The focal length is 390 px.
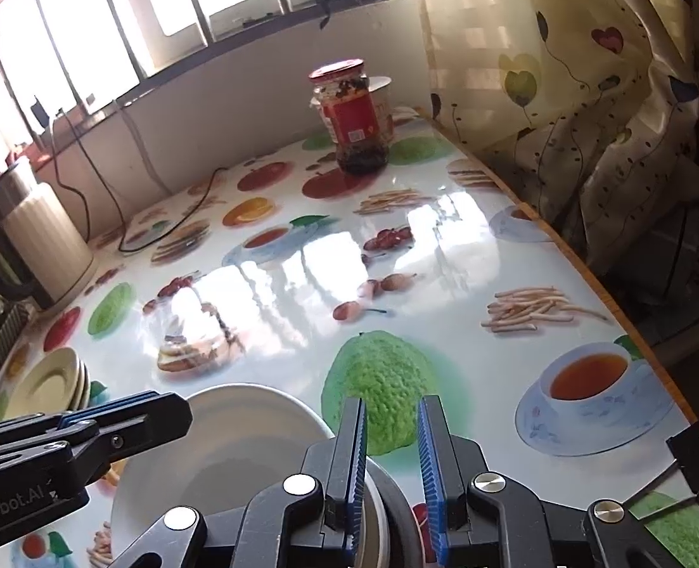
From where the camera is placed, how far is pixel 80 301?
0.485m

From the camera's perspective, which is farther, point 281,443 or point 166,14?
point 166,14

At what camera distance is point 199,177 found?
0.678 meters

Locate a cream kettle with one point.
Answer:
[30, 241]

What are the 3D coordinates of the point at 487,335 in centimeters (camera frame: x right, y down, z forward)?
(8.7, 3.2, 23.5)

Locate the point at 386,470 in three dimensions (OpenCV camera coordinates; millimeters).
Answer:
(19, 100, 191)

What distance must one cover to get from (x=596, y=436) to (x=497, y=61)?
1.539 ft

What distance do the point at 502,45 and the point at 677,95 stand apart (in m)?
0.242

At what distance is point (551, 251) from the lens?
0.879 ft

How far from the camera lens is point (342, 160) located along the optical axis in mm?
467

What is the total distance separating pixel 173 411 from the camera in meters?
0.138

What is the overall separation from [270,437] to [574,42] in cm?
59.7

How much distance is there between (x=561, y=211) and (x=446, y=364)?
0.374m

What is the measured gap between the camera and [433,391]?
218mm

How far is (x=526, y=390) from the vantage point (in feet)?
0.648

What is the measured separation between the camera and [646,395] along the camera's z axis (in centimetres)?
16.4

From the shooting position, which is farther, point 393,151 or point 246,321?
point 393,151

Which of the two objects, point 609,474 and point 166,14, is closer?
point 609,474
